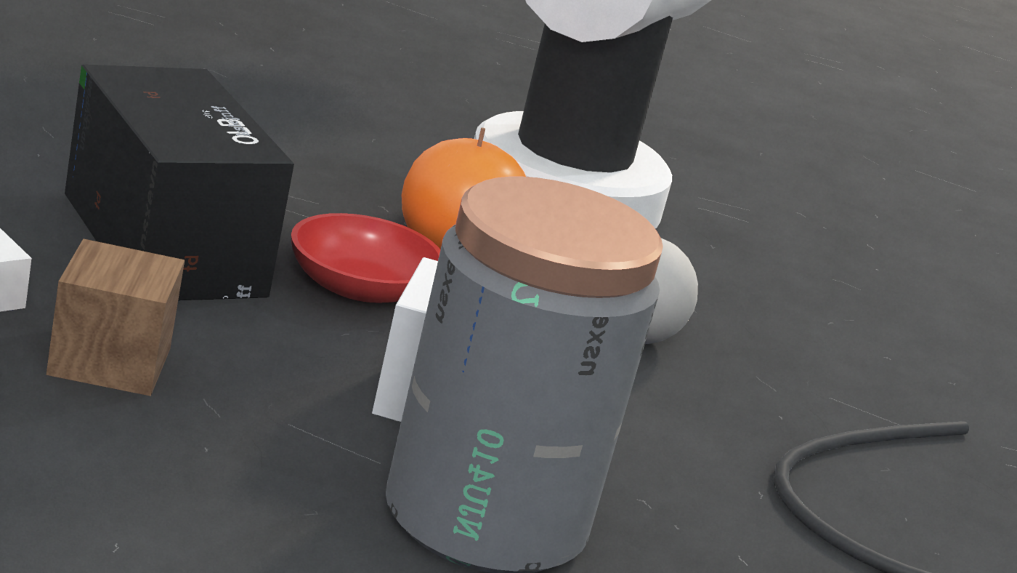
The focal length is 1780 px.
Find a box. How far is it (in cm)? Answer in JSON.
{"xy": [179, 176], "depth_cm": 82.6}
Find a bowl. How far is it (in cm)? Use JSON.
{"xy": [360, 254], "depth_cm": 94.0}
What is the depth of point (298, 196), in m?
1.005
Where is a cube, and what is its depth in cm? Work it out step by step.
Pixel: (115, 317)
Opposite edges: (100, 385), (127, 248)
Span in pixels = √((127 − 100)² + (385 − 248)²) = 140 px
True span ≈ 6.3 cm
Distance from the camera = focal length × true span / span in pixels = 1780 × 6.3 / 140 = 80.1 cm
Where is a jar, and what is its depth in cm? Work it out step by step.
Pixel: (523, 374)
Opposite edges: (418, 350), (627, 402)
Span in pixels = √((627 − 418)² + (402 − 350)²) = 215 px
True span ≈ 8.4 cm
Distance from the camera = focal length × true span / span in pixels = 1780 × 8.4 / 215 = 69.5 cm
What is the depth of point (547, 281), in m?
0.653
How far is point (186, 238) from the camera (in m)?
0.843
